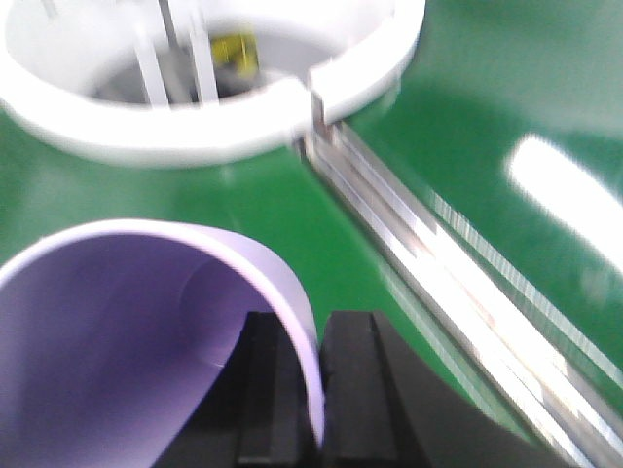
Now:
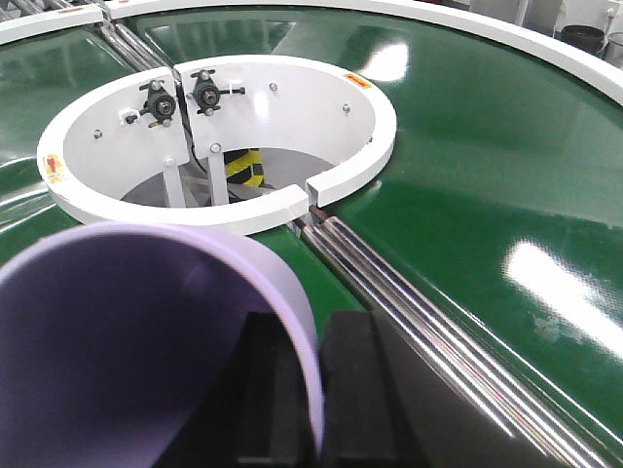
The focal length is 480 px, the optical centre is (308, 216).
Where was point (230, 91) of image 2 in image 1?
out of view
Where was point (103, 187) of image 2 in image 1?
[61, 76]
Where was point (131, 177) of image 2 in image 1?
[98, 62]
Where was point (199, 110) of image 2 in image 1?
out of view
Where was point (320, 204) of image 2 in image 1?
[327, 112]
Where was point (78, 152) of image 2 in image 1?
[24, 31]
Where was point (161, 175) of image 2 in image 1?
[133, 55]
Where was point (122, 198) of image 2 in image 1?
[87, 88]
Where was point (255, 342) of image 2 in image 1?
on the gripper
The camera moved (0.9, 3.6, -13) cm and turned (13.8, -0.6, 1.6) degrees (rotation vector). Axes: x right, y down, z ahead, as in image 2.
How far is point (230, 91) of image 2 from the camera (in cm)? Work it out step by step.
Match in image 1: out of view, so can't triangulate
Estimated depth ≈ 112.1 cm
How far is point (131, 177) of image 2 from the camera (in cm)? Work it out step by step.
Match in image 1: (98, 62)
Lens distortion: small
Corrected for the turn = (98, 62) rotated by (-13.8, 0.6, -1.6) degrees = (111, 188)
Parallax in x = 111 - 131 = -20 px
Pixels from centre = 111 - 308 = -197 px
Depth = (focal length * move right - pixels from centre * move ahead) / parallax = (480 * 0.9 - (-197) * (-13)) / (-20) = (432 - 2561) / (-20) = -2129 / (-20) = 106.5 cm
